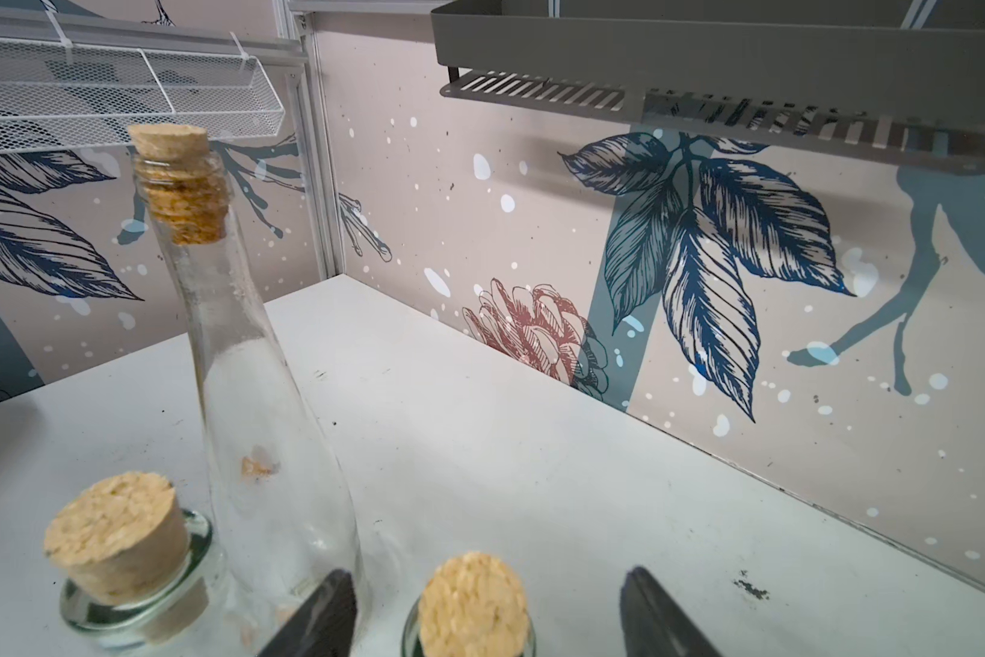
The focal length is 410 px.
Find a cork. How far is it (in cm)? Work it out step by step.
Position in the image: (116, 535)
Opposite edges: (88, 489), (156, 591)
Size in the image = √((156 - 88)² + (591 - 489)²) = 123 px
Physical size ≈ 2.6 cm
Depth = focal length × physical size / size in the image = 410 × 2.6 / 123 = 8.7 cm
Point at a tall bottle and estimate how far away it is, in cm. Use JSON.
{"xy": [281, 498], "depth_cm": 20.7}
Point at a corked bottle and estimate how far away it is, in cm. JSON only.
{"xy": [152, 598], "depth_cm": 9.3}
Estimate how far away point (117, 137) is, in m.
0.485
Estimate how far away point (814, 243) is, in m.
0.394
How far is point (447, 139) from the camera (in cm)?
59.1
